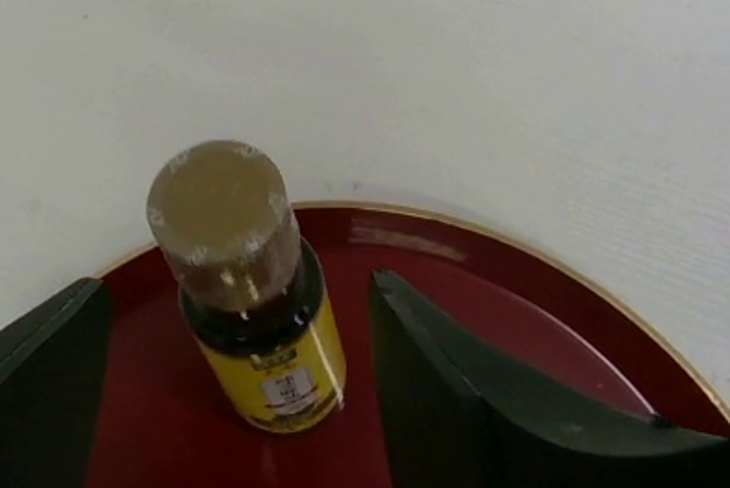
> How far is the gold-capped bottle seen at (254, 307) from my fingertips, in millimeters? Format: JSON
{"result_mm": 15}
